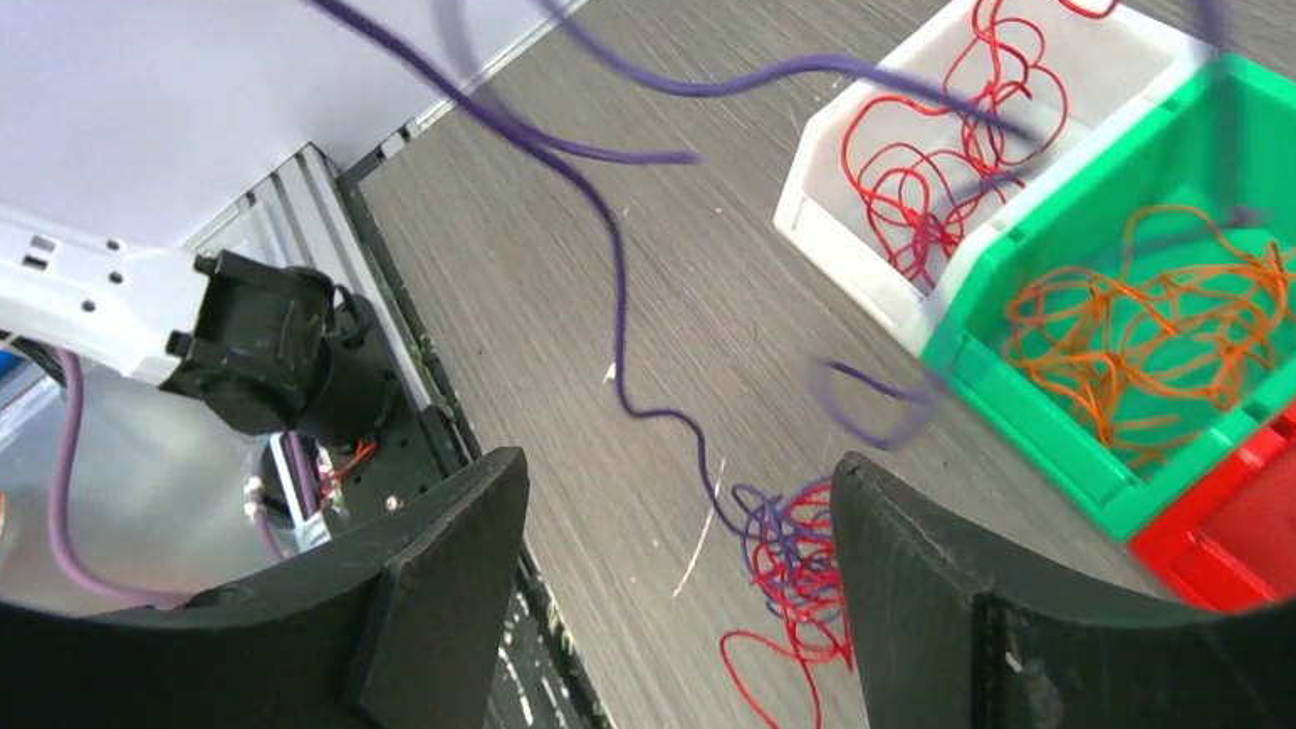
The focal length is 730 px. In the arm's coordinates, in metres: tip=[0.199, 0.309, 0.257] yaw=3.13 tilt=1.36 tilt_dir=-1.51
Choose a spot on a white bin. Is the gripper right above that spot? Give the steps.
White bin: pixel (1118, 57)
Going straight down, the gripper lands at: (844, 629)
Gap right in the picture: about 0.169 m
Gap up in the picture: about 0.244 m
Picture right, in the arm's axes = (cos(yaw), sin(yaw)) = (cos(3.13), sin(3.13)) = (-1.000, 0.012)
Picture up, in the arm's axes = (-sin(yaw), cos(yaw)) = (-0.012, -1.000)
Move = gap right * picture right + gap up * picture up = 0.169 * (-1.000, 0.012) + 0.244 * (-0.012, -1.000) = (-0.172, -0.242) m
Target = tip + move = (0.199, 0.309) + (-0.172, -0.242) = (0.027, 0.067) m
Length of the move = sqrt((-0.172)^2 + (-0.242)^2) = 0.297 m
Lined up (within 0.02 m)? 0.297 >= 0.02, so no
